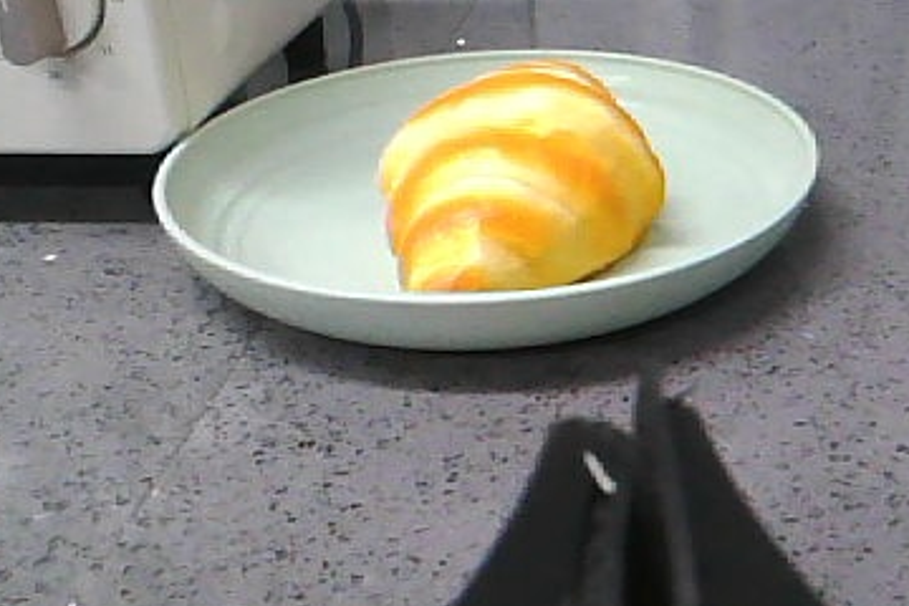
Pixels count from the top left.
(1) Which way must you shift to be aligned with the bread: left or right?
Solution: left
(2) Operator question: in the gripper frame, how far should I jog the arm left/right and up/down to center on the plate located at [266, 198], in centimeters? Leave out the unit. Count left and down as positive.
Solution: (11.3, 7.7)
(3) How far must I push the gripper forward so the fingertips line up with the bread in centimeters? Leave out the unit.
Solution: 20.9
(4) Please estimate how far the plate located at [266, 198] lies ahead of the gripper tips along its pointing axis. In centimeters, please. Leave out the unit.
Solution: 27.0
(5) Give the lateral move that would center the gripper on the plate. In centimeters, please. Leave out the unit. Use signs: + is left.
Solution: 11.3
